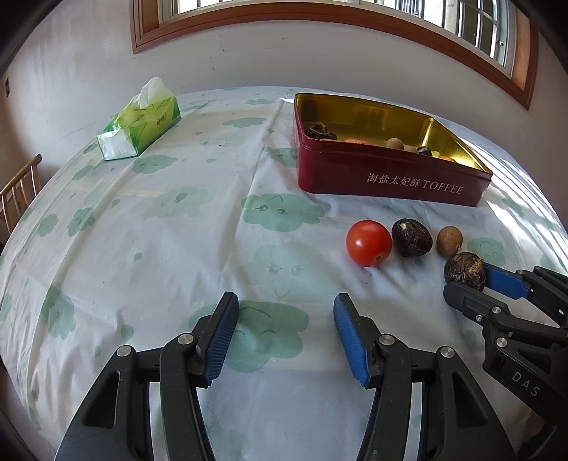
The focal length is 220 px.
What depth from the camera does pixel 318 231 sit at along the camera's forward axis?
0.162m

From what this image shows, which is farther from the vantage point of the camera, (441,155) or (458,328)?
(441,155)

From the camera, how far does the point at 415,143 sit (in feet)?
0.946

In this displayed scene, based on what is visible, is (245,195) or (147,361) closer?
(147,361)

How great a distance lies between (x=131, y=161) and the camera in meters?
0.245

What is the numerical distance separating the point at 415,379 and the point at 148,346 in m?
0.141

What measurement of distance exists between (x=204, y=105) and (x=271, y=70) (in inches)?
11.70

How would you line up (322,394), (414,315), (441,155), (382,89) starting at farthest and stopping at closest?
(382,89), (441,155), (414,315), (322,394)

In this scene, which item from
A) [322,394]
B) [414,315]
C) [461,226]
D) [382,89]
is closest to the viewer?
[322,394]

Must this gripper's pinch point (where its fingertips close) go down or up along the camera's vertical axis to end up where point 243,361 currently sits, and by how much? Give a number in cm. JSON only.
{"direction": "down", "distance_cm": 3.1}

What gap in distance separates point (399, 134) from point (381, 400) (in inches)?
14.54

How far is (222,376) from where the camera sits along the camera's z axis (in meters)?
0.097

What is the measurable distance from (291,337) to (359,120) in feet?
1.055

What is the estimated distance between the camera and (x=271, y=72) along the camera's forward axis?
20.72 inches

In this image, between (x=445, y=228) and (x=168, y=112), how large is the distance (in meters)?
0.414

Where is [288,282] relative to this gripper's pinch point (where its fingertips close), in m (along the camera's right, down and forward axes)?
(0.002, -0.008, 0.005)

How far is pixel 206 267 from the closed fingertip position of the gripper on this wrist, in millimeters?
57

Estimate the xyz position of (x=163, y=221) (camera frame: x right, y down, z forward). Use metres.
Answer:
(-0.106, -0.016, 0.168)

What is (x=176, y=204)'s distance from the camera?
181 mm

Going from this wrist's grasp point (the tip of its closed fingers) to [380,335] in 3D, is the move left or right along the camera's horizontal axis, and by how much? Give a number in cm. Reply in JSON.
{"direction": "right", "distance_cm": 4.0}

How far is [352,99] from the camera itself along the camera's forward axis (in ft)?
0.873

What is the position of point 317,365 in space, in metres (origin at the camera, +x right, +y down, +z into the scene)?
(0.017, 0.068, 0.103)

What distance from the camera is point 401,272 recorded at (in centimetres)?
14.0

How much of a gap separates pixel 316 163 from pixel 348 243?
7.3 cm

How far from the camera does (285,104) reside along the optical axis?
14.54 inches

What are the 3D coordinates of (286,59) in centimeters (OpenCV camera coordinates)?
(0.2, -54.2, 49.0)

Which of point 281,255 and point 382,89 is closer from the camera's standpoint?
point 281,255
